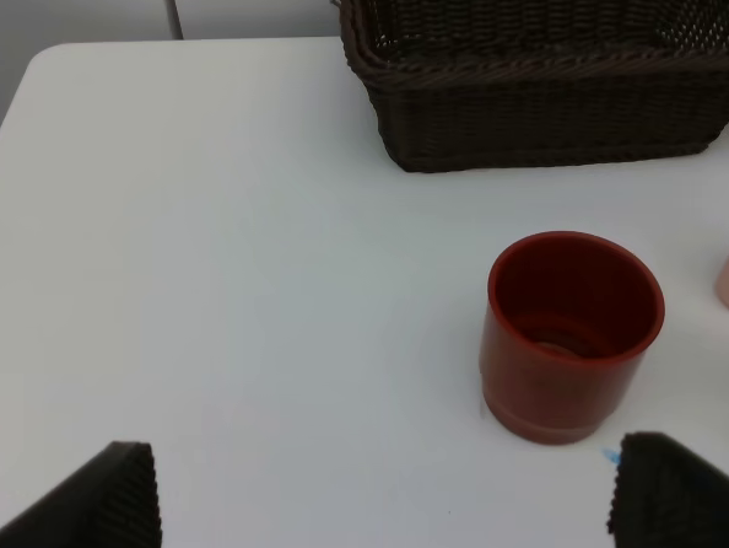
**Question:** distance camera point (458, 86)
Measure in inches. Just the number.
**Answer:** 18.7

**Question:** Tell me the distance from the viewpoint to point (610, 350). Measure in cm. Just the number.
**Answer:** 42.4

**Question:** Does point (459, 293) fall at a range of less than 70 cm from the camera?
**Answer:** yes

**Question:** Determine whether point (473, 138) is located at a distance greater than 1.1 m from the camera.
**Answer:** no

